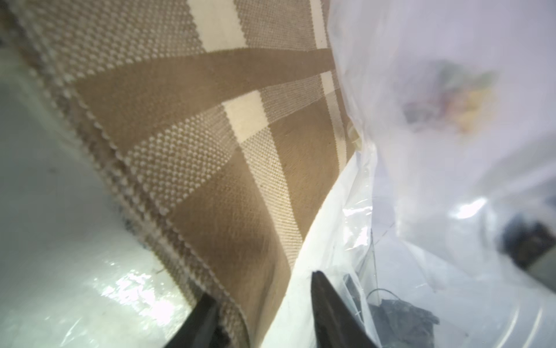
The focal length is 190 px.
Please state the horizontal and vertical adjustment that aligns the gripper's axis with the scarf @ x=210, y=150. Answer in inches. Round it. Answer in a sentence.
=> In the gripper's own frame, pointing the fingers straight at the scarf @ x=210, y=150 calls for a shift of 1 in left and 2 in up.
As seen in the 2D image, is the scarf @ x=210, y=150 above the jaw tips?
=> Yes.
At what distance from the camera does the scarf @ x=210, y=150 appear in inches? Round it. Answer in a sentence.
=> The image puts the scarf @ x=210, y=150 at a depth of 3 in.
